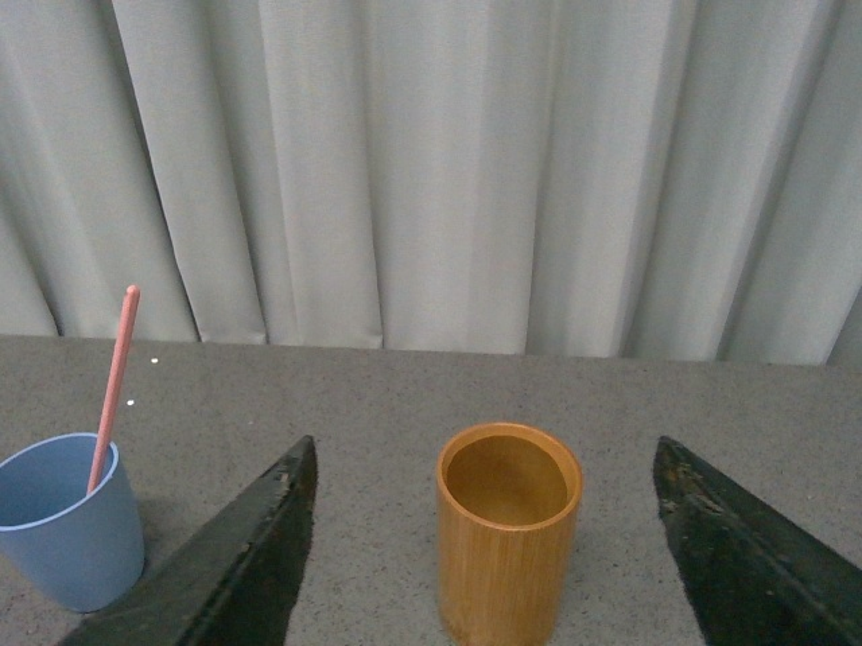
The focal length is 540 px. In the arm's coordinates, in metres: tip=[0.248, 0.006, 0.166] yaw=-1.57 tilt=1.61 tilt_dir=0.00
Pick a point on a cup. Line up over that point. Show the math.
Cup: at (66, 518)
Going straight down, the gripper lands: below the picture
Offset right in the picture: about -0.230 m
Offset up in the picture: about 0.148 m
Picture right, in the arm's axes = (cos(yaw), sin(yaw)) = (cos(-1.57), sin(-1.57)) = (0.001, -1.000)
Picture up, in the arm's axes = (-sin(yaw), cos(yaw)) = (1.000, 0.001)
Move = offset right * picture right + offset up * picture up = -0.230 * (0.001, -1.000) + 0.148 * (1.000, 0.001) = (0.148, 0.230) m
New position = tip + move = (0.248, 0.006) + (0.148, 0.230) = (0.396, 0.236) m
Length of the move = sqrt(0.148^2 + 0.230^2) = 0.274 m
Lined up before moving (within 0.02 m)? 0.274 >= 0.02, so no
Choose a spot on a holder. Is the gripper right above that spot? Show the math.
Holder: at (511, 530)
Going straight down, the gripper lands: below the picture
Offset right in the picture: about 0.030 m
Offset up in the picture: about 0.126 m
Picture right, in the arm's axes = (cos(yaw), sin(yaw)) = (cos(-1.57), sin(-1.57)) = (0.001, -1.000)
Picture up, in the arm's axes = (-sin(yaw), cos(yaw)) = (1.000, 0.001)
Move = offset right * picture right + offset up * picture up = 0.030 * (0.001, -1.000) + 0.126 * (1.000, 0.001) = (0.126, -0.030) m
New position = tip + move = (0.248, 0.006) + (0.126, -0.030) = (0.374, -0.024) m
Length of the move = sqrt(0.126^2 + (-0.030)^2) = 0.130 m
Lined up (within 0.02 m)? 0.130 >= 0.02, so no
